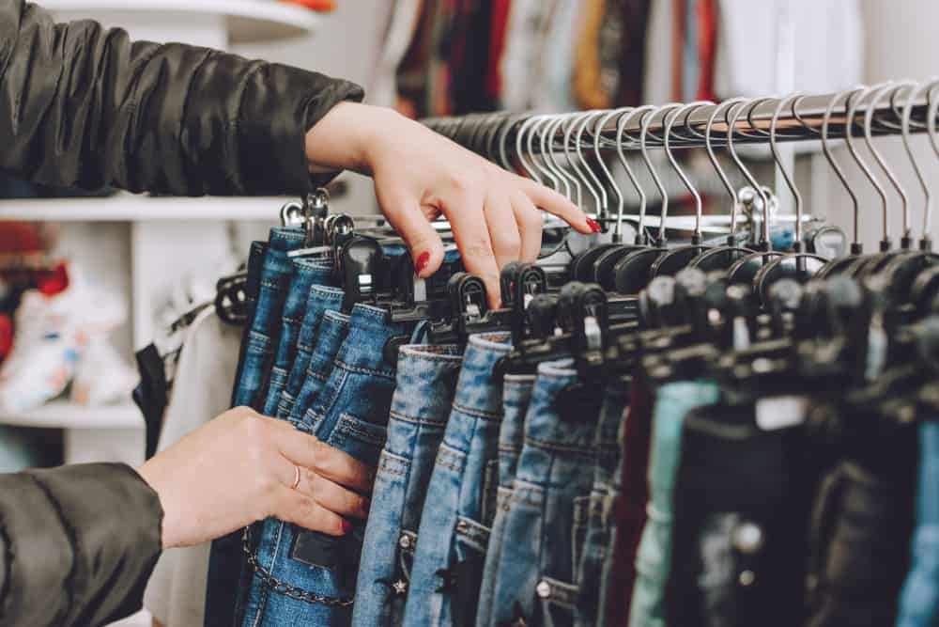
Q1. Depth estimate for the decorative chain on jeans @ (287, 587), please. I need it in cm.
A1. Approx. 110.2 cm

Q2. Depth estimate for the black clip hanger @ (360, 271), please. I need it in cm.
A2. Approx. 114.4 cm

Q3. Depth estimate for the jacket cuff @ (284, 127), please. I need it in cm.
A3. Approx. 118.7 cm

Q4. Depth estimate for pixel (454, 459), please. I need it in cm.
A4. Approx. 98.5 cm

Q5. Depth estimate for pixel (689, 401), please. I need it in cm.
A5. Approx. 82.1 cm

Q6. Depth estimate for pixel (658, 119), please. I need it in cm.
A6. Approx. 113.9 cm

